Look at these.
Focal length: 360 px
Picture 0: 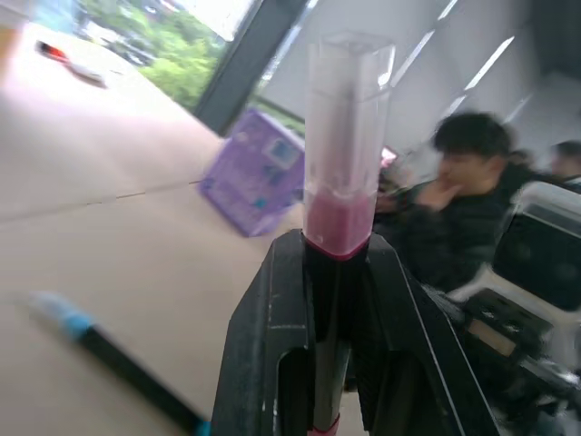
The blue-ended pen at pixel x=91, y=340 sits 18.9 centimeters from the camera.
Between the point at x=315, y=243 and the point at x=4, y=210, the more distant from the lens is the point at x=4, y=210.
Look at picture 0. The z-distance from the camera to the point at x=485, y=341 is 15.6 centimeters.
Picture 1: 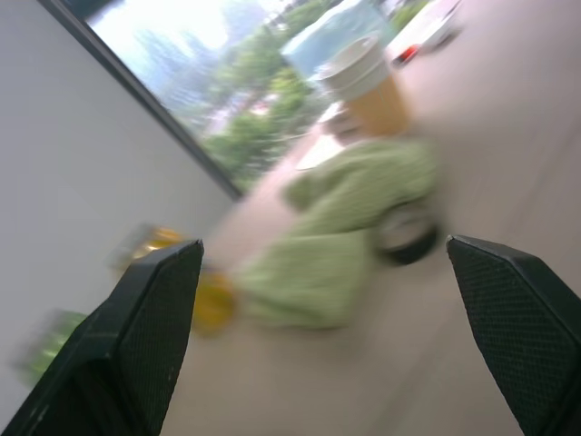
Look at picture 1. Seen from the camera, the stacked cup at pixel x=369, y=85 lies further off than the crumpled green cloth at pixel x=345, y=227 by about 9.4 centimeters.
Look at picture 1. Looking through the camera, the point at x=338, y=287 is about 25.6 centimeters away.
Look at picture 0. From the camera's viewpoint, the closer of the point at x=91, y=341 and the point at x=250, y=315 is the point at x=250, y=315.
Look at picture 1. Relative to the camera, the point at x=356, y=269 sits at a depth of 25.1 centimeters.
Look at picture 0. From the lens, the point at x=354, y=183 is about 6.3 centimeters away.
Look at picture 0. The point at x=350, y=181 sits 6.3 centimeters from the camera.
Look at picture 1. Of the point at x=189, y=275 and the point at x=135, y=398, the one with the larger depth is the point at x=189, y=275.
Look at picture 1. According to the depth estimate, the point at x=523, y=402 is 7.0 centimeters from the camera.
